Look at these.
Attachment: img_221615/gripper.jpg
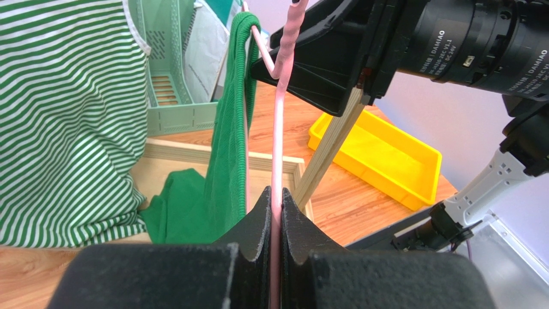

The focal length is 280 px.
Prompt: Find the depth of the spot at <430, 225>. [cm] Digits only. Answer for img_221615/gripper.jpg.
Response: 63

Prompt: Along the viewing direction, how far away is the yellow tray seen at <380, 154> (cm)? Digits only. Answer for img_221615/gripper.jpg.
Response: 87

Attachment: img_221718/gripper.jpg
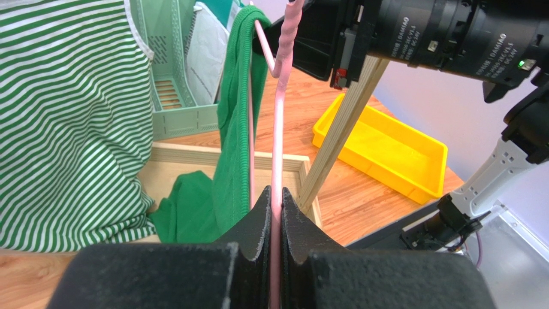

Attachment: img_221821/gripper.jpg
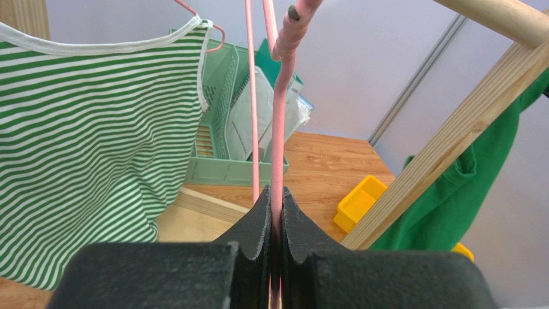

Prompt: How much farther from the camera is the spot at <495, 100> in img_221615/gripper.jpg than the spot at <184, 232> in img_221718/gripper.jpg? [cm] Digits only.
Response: 26

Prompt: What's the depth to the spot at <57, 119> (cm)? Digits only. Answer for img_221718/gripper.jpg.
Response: 36

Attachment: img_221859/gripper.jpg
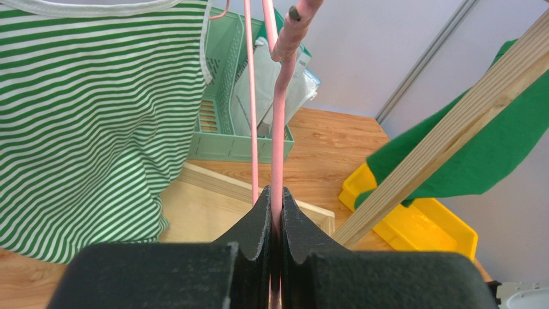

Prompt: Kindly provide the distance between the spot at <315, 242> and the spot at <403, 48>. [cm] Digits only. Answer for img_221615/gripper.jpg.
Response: 14

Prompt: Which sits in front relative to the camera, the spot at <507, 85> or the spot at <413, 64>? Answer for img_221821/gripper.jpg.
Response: spot at <507, 85>

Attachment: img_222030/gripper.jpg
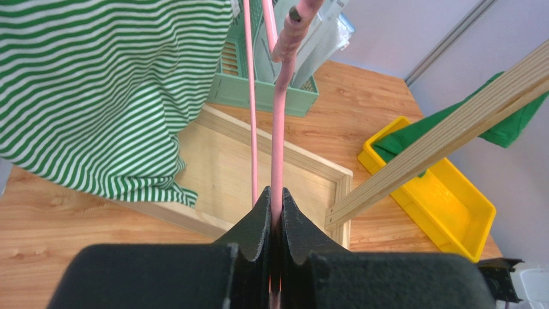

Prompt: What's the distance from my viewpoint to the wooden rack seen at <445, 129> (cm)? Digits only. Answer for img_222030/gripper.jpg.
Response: 36

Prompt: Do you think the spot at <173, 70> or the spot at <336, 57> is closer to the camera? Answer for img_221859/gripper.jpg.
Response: spot at <173, 70>

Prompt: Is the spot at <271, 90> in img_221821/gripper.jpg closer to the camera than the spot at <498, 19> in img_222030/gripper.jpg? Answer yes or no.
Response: Yes.

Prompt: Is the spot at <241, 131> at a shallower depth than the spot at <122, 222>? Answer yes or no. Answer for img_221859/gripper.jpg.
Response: No.

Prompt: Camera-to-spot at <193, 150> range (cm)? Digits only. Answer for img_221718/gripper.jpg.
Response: 63

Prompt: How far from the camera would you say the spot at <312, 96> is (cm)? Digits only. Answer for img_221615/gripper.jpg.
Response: 21

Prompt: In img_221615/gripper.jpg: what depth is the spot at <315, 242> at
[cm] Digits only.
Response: 8

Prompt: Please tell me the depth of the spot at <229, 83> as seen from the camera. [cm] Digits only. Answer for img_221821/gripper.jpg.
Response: 76

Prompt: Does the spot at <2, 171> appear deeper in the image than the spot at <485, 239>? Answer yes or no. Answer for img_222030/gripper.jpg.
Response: No.

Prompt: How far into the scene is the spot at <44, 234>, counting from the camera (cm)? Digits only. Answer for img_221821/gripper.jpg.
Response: 33

